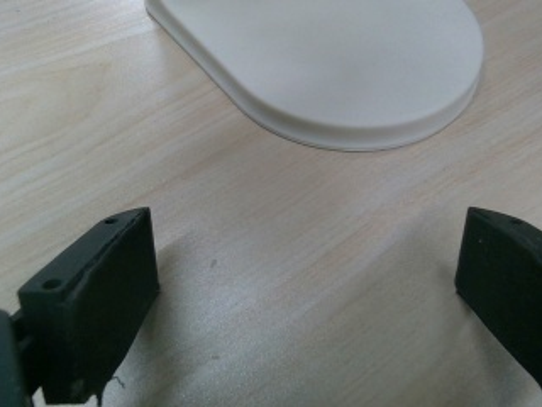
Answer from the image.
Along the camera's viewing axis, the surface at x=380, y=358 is 9.2 cm out.
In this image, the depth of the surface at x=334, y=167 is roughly 12.2 cm.
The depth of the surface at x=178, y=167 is 12.3 cm.
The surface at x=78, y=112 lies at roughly 13.7 cm from the camera.
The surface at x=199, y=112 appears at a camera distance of 13.5 cm.
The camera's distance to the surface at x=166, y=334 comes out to 9.6 cm.
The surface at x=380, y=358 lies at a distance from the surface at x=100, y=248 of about 7.1 cm.
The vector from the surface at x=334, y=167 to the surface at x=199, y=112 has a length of 5.3 cm.
